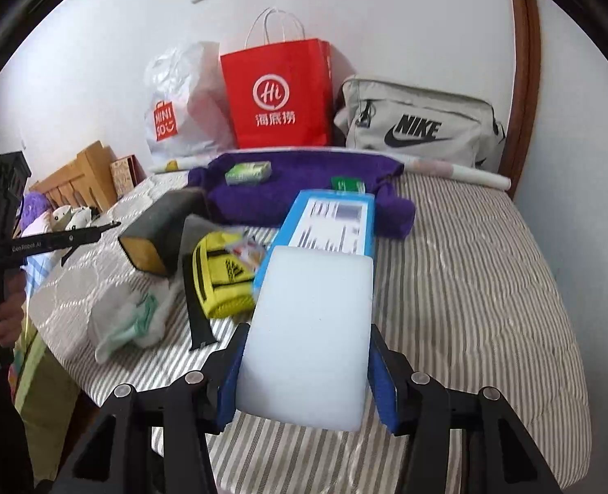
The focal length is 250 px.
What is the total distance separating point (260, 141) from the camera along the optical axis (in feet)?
1.851

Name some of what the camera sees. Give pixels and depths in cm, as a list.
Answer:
- white sponge block [308,339]: 9.9 cm
- mint-trimmed white cloth [127,322]: 19.6 cm
- grey Nike bag [417,122]: 41.5 cm
- red paper bag [278,94]: 47.6 cm

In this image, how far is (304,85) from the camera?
1.489 ft

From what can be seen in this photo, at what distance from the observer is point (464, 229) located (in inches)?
12.34

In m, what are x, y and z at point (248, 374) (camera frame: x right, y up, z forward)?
(-0.023, -0.051, 0.091)

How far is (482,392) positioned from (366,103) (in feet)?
1.715

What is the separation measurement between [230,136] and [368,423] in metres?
0.651

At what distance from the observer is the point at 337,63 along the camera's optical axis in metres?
0.489

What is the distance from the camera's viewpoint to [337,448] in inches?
5.43

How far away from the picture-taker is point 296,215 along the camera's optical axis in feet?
0.827

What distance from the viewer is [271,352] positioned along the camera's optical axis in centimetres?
9.6

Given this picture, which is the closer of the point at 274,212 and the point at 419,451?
the point at 419,451

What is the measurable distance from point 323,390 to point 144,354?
0.695 ft

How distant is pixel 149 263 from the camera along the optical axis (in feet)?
0.908

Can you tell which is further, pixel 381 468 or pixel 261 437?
pixel 261 437

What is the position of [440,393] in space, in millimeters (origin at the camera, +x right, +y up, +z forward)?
(44, -46, 62)

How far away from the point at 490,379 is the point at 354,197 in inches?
9.13
